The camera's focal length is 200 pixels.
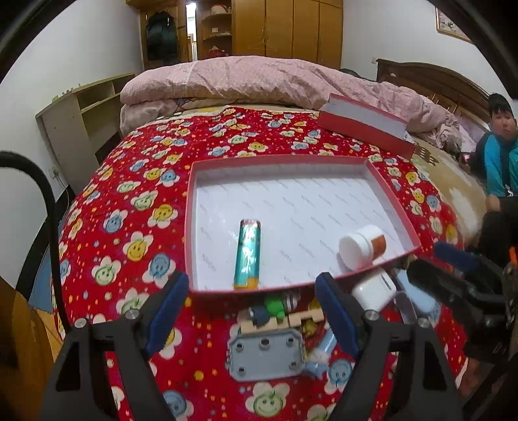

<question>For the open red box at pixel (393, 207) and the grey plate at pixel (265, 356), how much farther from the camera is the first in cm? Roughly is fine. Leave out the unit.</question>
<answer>9</answer>
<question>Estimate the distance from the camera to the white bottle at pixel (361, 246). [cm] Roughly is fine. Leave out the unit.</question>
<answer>18</answer>
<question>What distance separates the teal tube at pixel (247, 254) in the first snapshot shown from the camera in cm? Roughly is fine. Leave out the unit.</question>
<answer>20</answer>
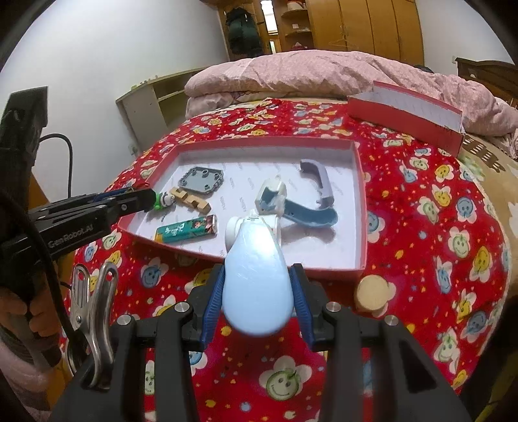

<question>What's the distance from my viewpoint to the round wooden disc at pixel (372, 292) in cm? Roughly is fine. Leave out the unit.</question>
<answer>14</answer>
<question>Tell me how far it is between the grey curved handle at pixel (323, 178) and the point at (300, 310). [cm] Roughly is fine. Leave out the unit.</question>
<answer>16</answer>
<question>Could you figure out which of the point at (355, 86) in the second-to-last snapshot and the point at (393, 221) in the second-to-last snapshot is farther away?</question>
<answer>point at (355, 86) in the second-to-last snapshot</answer>
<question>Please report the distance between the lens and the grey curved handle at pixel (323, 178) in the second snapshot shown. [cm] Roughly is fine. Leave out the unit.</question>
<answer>21</answer>
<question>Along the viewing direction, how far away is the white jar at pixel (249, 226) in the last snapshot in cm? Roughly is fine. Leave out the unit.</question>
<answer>13</answer>
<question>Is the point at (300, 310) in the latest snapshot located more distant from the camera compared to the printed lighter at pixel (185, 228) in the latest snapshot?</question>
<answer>no</answer>
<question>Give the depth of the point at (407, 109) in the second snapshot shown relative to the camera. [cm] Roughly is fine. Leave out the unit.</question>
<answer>35</answer>
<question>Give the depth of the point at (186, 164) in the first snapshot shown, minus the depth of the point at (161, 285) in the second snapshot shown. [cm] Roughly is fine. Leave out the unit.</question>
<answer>12</answer>
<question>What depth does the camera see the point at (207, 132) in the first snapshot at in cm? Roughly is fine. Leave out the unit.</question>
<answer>42</answer>
